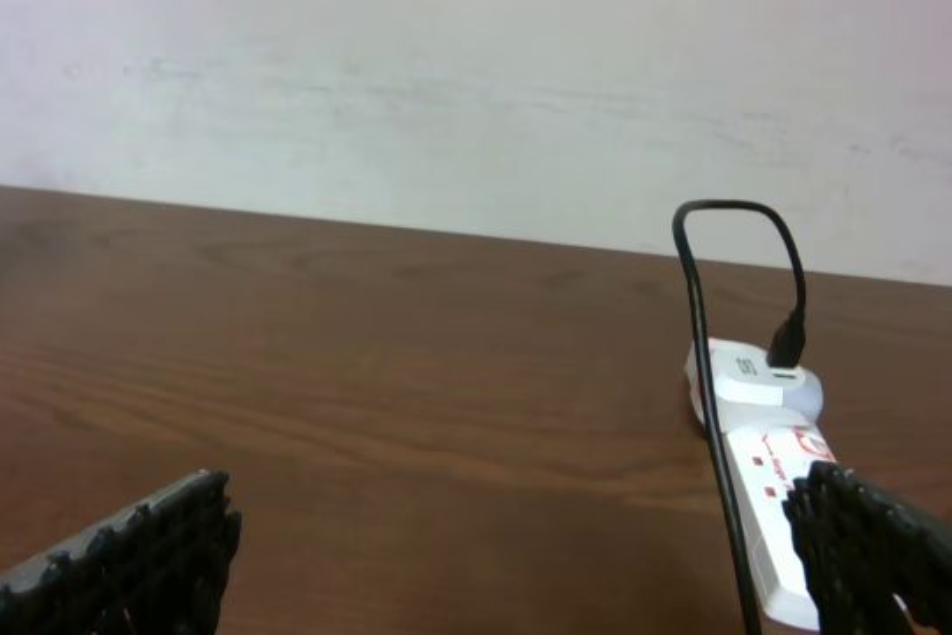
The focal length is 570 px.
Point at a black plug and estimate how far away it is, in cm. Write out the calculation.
Pixel: (783, 353)
Endpoints: (780, 366), (797, 313)
Apparent span = √((797 - 780)² + (366 - 313)²) = 56 px
Real span ≈ 3.3 cm
Distance = focal length × real span / apparent span = 570 × 3.3 / 56 = 33.6 cm
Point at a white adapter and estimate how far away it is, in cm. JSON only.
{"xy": [769, 397], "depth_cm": 31.9}
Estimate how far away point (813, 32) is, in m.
0.494
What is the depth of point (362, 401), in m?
0.368
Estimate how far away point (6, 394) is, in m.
0.355
